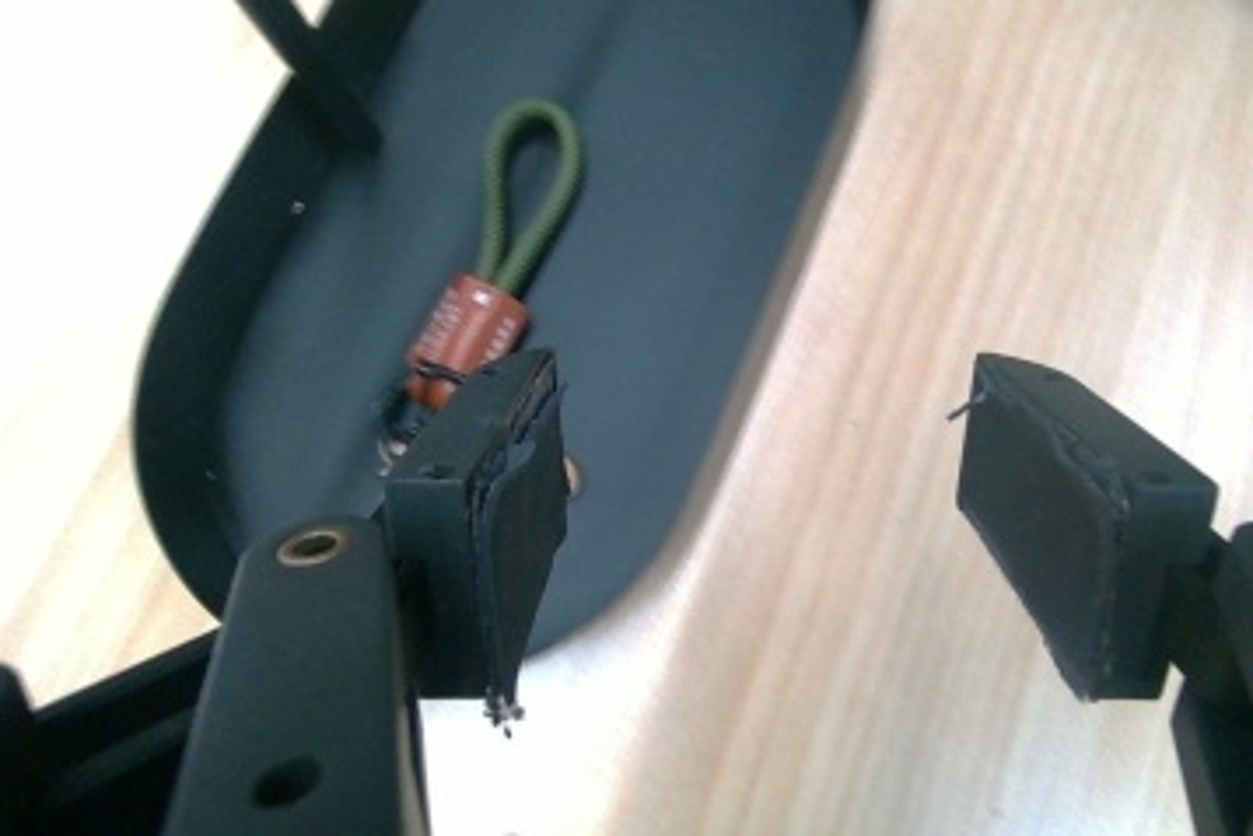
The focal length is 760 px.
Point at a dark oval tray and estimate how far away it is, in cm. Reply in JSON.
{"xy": [698, 85], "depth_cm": 25.4}
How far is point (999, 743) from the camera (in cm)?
21.5
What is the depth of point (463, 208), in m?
0.244
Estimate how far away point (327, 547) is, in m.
0.075
